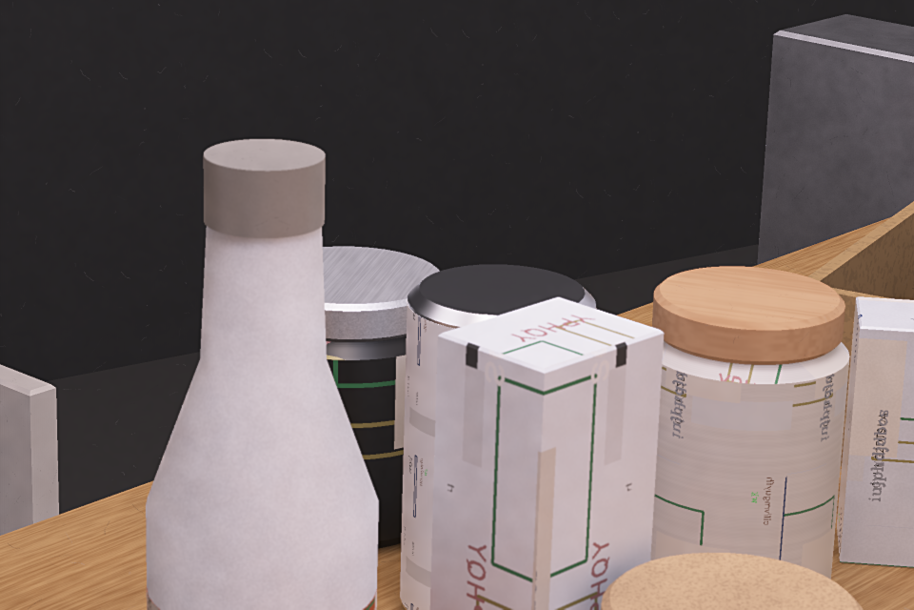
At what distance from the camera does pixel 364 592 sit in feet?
2.10

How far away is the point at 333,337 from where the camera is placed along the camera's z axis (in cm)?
92.3

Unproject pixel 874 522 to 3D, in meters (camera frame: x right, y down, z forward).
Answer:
(0.159, 0.083, 0.948)

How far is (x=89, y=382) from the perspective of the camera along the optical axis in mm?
3276

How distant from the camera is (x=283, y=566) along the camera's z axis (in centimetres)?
61.9

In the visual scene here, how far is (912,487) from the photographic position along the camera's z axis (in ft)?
3.09

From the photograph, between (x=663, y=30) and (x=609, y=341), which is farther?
(x=663, y=30)

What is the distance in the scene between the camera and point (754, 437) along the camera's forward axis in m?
0.84

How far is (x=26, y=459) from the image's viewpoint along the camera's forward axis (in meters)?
2.52

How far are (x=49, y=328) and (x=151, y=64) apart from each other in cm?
36.9

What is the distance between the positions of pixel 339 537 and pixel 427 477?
245 millimetres

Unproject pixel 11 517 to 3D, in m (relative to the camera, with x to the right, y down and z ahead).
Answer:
(-0.456, 0.217, 2.554)

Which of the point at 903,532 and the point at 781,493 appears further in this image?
the point at 903,532

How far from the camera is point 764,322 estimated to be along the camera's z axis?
831 mm

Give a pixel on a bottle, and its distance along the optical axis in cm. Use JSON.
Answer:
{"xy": [263, 412], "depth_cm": 61.7}

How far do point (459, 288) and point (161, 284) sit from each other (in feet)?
8.20

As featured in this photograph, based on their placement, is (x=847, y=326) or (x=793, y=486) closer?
(x=793, y=486)

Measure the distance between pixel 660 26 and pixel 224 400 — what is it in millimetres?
3147
